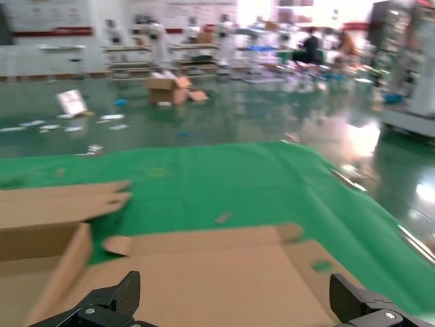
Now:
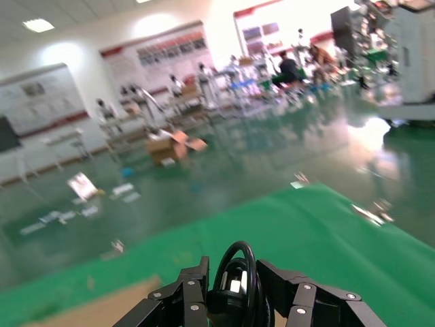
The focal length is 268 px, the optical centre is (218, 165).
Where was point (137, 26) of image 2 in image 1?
out of view
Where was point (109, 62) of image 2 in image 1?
out of view
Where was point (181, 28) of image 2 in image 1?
out of view
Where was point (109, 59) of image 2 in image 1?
out of view
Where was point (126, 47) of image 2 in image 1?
out of view
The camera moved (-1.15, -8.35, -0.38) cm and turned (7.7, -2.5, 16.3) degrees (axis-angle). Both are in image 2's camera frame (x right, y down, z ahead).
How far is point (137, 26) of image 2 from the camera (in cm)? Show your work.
In image 1: out of view, so can't triangulate
Depth by eye ≈ 659.1 cm
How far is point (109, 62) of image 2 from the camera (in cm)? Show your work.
In image 1: out of view, so can't triangulate
Depth by eye ≈ 671.6 cm
